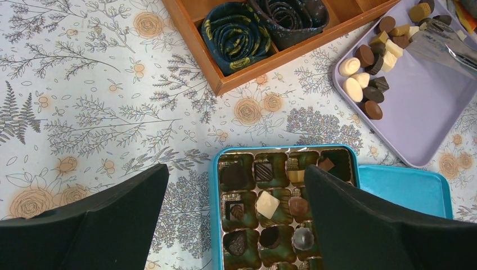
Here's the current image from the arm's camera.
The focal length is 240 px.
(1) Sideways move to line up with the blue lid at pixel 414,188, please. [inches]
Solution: 11.1 inches right
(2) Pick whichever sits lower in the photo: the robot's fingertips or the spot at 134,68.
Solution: the robot's fingertips
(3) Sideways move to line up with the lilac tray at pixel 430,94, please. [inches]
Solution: 13.4 inches right
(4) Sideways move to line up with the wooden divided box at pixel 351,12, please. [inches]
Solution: 7.0 inches right
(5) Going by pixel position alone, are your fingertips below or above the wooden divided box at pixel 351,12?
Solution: below
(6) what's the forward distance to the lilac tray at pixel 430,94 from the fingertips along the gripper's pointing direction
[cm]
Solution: 25.1 centimeters
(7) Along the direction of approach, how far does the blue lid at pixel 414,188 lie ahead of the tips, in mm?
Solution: 102 millimeters
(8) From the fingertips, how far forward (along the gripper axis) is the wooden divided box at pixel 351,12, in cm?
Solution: 31.3 centimeters
